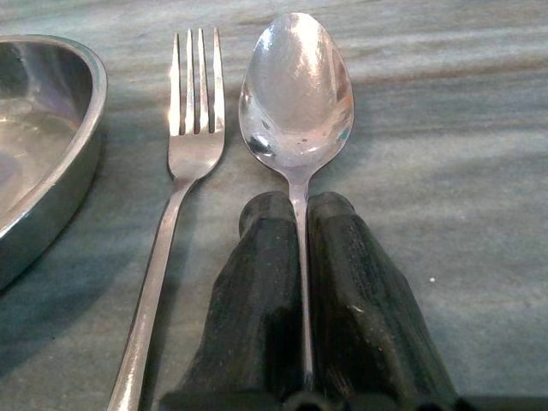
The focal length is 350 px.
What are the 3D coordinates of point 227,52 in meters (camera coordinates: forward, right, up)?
(0.185, -0.025, 0.079)

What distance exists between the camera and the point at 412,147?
124 mm

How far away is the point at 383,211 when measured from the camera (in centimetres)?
10.9

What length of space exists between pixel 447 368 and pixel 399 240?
0.035m

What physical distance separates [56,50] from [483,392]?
0.187 m

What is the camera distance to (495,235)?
9.8 centimetres

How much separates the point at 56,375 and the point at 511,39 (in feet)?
0.705

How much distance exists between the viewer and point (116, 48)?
20.9 cm

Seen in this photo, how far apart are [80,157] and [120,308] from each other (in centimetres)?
4.6

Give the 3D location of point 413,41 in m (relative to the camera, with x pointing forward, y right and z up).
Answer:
(0.168, 0.068, 0.077)

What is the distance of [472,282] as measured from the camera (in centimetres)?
9.1

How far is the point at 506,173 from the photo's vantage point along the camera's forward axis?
111 mm

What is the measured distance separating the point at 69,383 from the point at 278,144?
0.093m

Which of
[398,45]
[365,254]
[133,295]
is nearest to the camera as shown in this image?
[365,254]

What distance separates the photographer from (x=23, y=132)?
155 millimetres

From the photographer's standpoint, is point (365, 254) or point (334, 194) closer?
point (365, 254)

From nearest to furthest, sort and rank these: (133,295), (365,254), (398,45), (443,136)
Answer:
(365,254) < (133,295) < (443,136) < (398,45)

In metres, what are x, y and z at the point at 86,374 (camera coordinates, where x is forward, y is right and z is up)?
(0.089, -0.049, -0.046)

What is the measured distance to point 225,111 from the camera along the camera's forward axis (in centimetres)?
14.8

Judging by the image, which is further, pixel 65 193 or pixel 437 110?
pixel 437 110

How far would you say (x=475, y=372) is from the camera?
78 mm

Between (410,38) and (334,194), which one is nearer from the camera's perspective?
(334,194)

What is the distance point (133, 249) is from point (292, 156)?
0.062m
